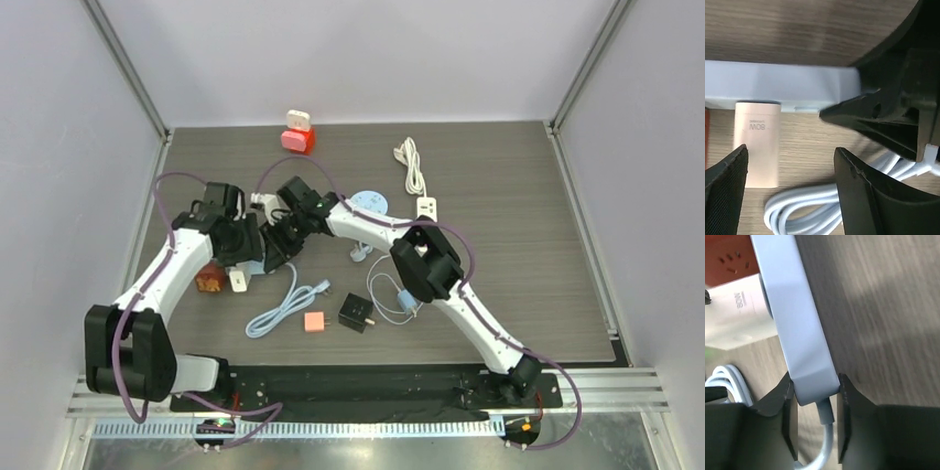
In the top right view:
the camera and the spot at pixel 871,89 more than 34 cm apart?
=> No
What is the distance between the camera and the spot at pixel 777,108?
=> 15.7 cm
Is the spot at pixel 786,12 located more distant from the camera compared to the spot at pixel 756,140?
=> Yes
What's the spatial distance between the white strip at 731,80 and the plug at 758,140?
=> 4.3 cm
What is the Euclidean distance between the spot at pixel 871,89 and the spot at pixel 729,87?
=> 10.7 cm
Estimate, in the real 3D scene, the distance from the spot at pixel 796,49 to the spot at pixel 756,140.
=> 8.8 cm
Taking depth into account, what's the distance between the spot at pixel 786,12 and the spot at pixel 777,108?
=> 8.0 cm
